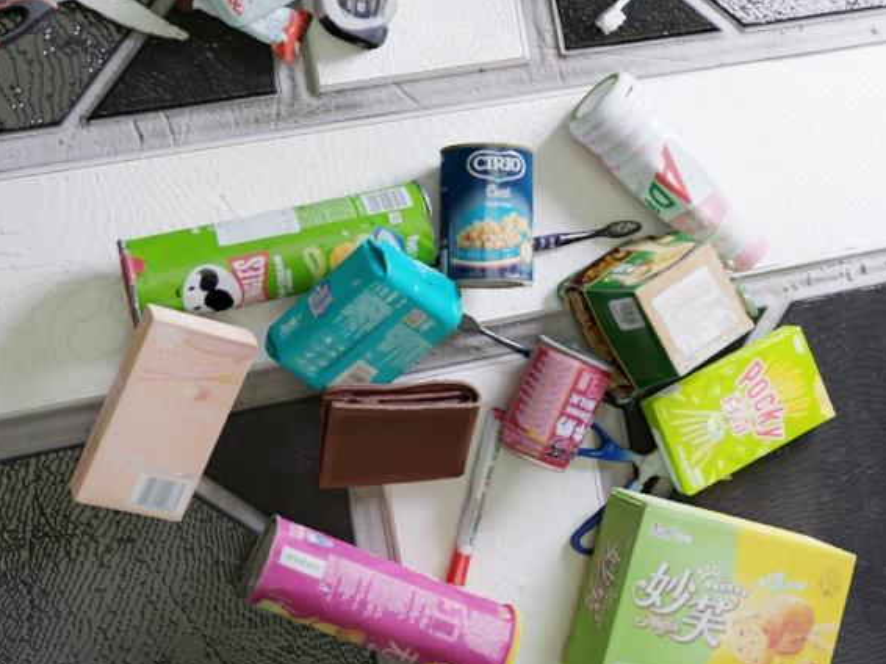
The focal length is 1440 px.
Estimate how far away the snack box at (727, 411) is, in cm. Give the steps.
Edges: (661, 450), (818, 368)
Real size across the line of sight ≈ 14.9 cm
Apparent size = sqrt((818 - 661)^2 + (450 - 368)^2) = 177 px
Distance from the camera = focal length * real size / apparent size = 1440 * 14.9 / 177 = 121.2 cm
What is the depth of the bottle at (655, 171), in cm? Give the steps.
Edges: (592, 88), (743, 272)
Real size across the line of sight ≈ 19.7 cm
Apparent size = sqrt((743 - 592)^2 + (272 - 88)^2) = 238 px
Distance from the camera = focal length * real size / apparent size = 1440 * 19.7 / 238 = 119.2 cm
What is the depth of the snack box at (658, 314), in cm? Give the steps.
Edges: (588, 346), (724, 264)
Real size across the line of sight ≈ 12.8 cm
Apparent size = sqrt((724 - 588)^2 + (346 - 264)^2) = 159 px
Distance from the camera = focal length * real size / apparent size = 1440 * 12.8 / 159 = 115.9 cm
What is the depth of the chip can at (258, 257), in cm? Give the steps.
Edges: (125, 287), (434, 223)
Real size across the line of sight ≈ 24.1 cm
Apparent size = sqrt((434 - 125)^2 + (287 - 223)^2) = 316 px
Distance from the camera = focal length * real size / apparent size = 1440 * 24.1 / 316 = 109.8 cm
